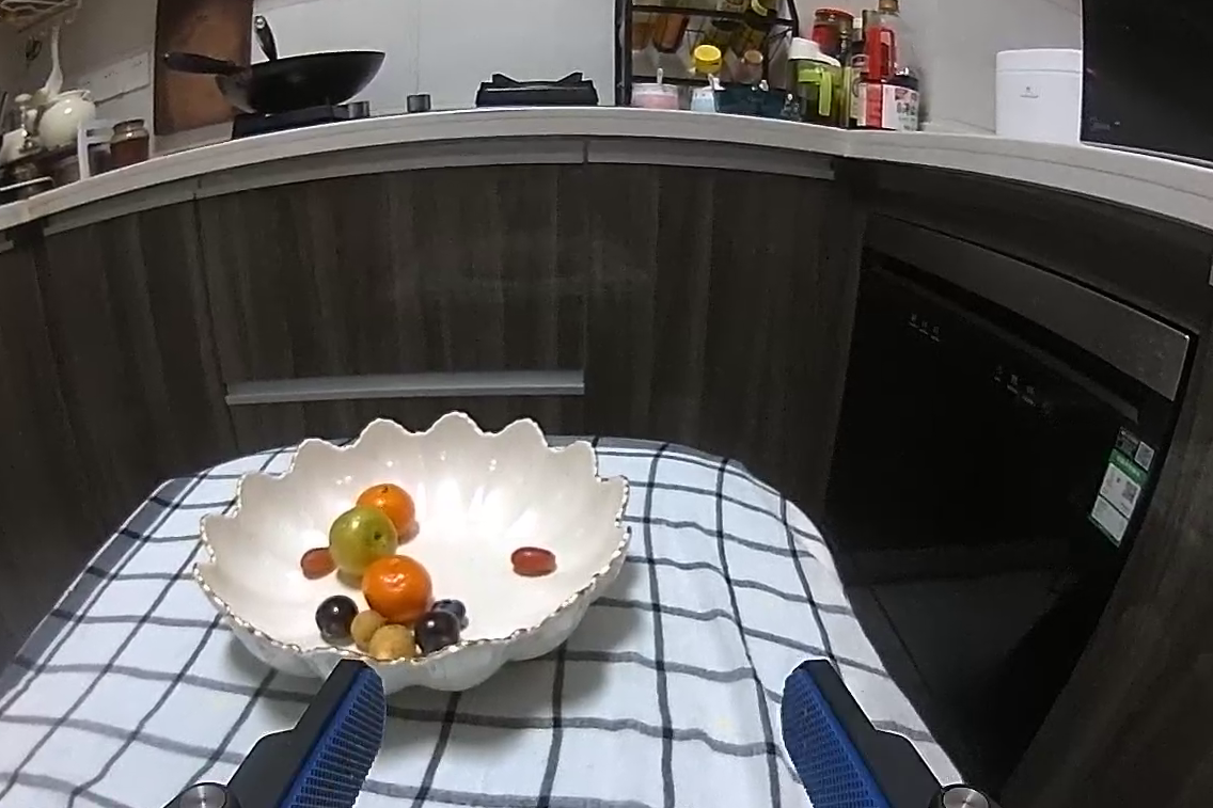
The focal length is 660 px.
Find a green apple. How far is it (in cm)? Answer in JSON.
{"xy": [362, 534], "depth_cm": 41.8}
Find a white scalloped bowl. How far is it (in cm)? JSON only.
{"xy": [487, 495], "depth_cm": 51.1}
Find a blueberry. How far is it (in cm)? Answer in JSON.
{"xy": [339, 611], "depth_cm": 37.7}
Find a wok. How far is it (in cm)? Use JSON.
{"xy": [303, 81], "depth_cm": 89.4}
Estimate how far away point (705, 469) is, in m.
0.577
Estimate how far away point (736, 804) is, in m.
0.282
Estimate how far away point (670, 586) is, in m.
0.439
